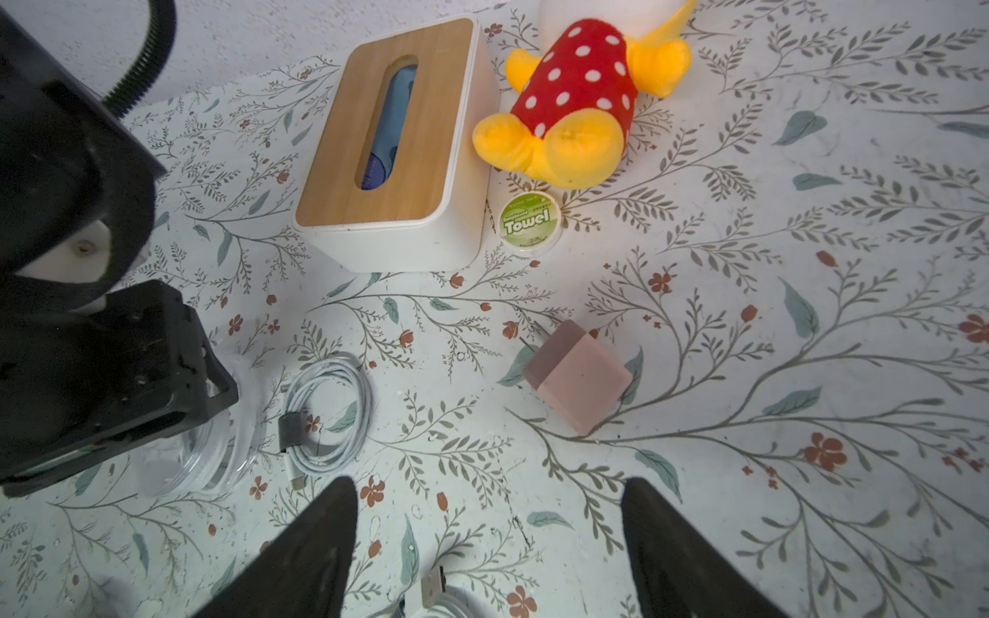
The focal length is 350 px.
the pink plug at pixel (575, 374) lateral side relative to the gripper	right
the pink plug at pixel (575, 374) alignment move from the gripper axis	4 cm right and 3 cm down
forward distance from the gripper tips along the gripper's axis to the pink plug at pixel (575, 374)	9 cm
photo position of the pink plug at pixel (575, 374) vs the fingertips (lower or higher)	higher
